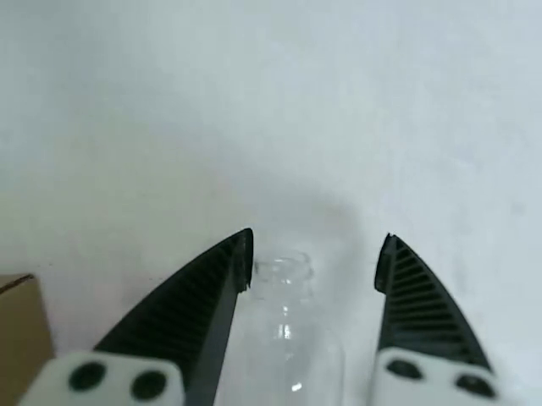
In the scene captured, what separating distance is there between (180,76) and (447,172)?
11.0 centimetres

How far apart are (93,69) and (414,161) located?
0.130 meters

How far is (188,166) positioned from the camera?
0.504 ft

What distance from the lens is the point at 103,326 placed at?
16.5 centimetres

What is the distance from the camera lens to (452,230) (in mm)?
152

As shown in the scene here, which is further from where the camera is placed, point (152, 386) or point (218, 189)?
point (218, 189)

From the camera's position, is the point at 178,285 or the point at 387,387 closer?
the point at 387,387

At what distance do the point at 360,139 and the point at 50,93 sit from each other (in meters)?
0.124

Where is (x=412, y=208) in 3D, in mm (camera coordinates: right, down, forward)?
(58, 4, 152)

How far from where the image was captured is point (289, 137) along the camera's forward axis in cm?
15.1

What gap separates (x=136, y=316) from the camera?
0.311 ft

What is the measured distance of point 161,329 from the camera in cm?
9.2

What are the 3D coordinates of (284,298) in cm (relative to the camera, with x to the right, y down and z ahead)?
(0.7, 4.1, 15.8)

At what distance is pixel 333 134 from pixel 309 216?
0.034 m

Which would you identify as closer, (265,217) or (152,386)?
(152,386)

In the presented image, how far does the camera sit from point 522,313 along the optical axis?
0.507 ft

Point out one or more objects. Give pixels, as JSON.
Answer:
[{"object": "clear topless bottle", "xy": [284, 326]}]

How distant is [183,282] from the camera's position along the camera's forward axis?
107 millimetres
